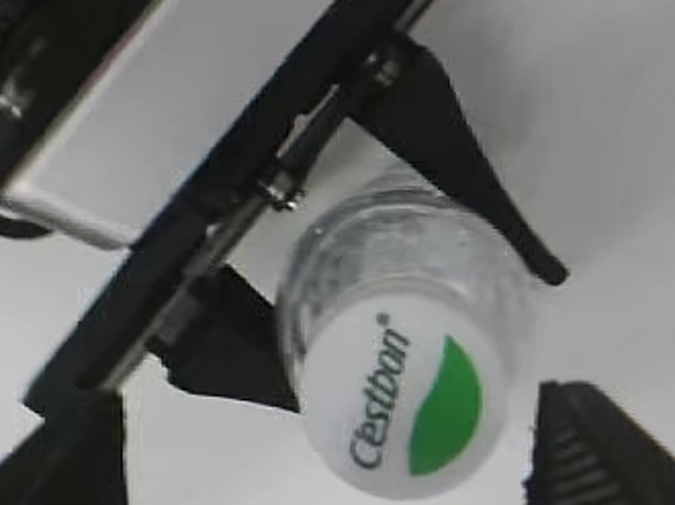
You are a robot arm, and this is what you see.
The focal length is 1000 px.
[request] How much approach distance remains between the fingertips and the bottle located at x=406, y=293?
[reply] 3.2 cm
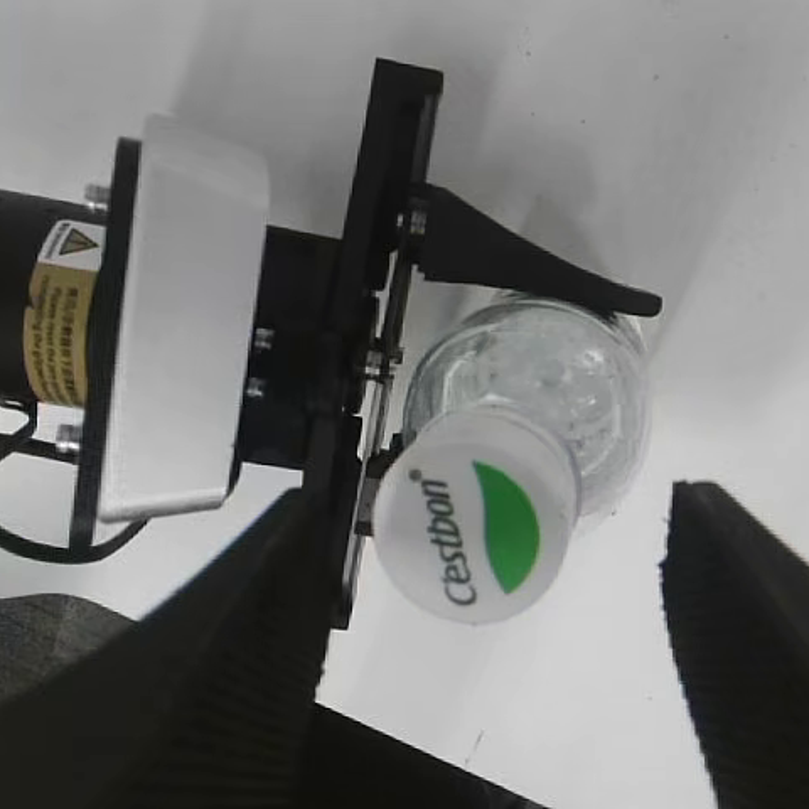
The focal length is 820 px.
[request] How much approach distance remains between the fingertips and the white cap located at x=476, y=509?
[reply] 0.7 cm
